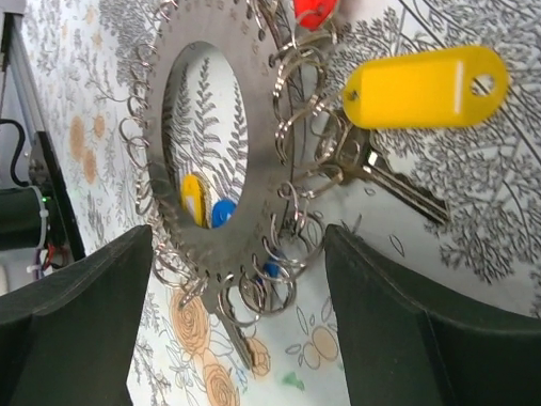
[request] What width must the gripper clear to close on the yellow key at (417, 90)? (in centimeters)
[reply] about 2.1 centimeters
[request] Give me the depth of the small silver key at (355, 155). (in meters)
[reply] about 0.142 meters
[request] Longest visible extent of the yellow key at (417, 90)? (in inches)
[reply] about 1.9 inches
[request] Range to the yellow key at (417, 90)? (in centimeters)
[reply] about 11.7 centimeters
